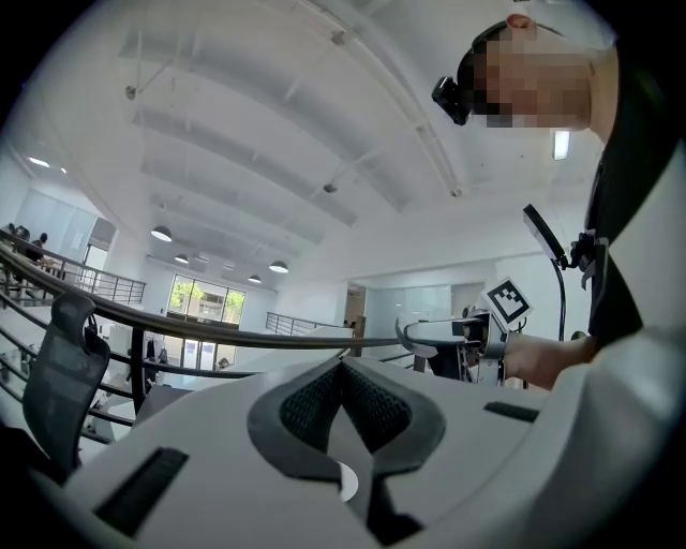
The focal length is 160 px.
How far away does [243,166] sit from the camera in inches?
108.76

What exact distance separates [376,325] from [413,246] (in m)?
3.465

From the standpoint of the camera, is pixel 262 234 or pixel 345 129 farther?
pixel 262 234

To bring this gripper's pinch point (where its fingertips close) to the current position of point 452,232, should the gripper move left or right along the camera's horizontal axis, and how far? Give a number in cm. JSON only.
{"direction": "right", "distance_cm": 227.5}

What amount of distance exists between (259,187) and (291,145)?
5.198 feet

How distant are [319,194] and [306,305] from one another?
3716 mm

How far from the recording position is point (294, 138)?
234.1 cm

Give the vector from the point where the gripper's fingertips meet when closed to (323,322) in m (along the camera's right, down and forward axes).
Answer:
(-0.681, 1.439, 4.913)

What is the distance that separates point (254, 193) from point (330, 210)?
2.152m

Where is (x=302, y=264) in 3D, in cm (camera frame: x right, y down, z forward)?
(-159.0, -43.3, 607.7)

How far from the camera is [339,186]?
3.417 meters

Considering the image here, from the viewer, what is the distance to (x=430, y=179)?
9.106 feet

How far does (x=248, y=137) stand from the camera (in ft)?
7.441

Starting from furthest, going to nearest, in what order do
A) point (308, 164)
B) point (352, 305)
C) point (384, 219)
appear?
1. point (352, 305)
2. point (384, 219)
3. point (308, 164)

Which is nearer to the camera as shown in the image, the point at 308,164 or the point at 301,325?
the point at 308,164

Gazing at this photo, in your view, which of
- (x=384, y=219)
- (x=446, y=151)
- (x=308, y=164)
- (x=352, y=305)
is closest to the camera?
(x=446, y=151)

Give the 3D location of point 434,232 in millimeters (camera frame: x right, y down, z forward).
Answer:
(1986, -958, 3227)

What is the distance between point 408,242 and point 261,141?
3.798 meters

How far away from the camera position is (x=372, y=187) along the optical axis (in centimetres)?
303.5

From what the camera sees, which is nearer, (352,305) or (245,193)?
(245,193)

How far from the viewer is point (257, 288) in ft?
22.448

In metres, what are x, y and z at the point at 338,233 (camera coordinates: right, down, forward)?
(-0.198, -1.377, 5.137)

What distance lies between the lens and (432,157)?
6.989ft

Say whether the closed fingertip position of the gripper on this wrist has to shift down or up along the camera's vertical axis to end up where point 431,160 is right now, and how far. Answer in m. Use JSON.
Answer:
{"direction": "up", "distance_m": 1.974}

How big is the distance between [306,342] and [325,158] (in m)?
3.223

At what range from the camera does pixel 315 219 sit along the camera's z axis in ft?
15.442

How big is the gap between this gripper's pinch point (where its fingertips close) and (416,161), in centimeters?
344.4
